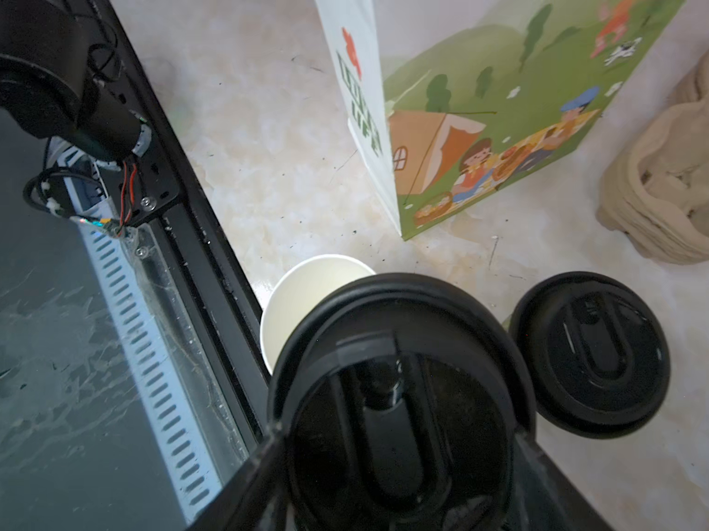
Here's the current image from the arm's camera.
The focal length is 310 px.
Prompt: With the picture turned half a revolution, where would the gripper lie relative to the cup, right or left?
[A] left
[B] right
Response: A

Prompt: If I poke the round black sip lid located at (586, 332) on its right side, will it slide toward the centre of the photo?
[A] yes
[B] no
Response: A

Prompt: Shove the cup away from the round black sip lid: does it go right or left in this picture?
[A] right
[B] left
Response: B

